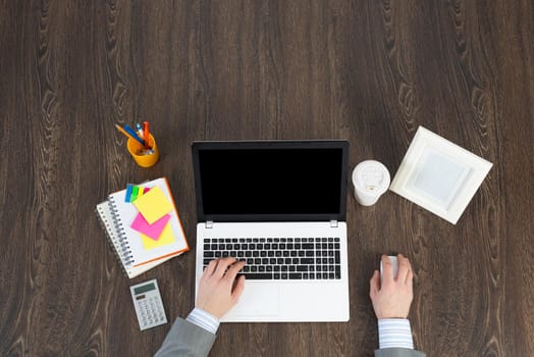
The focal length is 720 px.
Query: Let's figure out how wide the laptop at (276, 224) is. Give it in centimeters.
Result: 39 cm
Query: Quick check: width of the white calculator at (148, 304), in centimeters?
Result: 7 cm
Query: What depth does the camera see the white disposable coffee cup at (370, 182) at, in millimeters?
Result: 1734 mm
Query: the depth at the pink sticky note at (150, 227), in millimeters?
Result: 1793 mm
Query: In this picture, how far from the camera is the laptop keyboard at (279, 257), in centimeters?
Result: 177 cm
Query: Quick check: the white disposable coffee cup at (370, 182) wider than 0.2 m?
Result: Nope
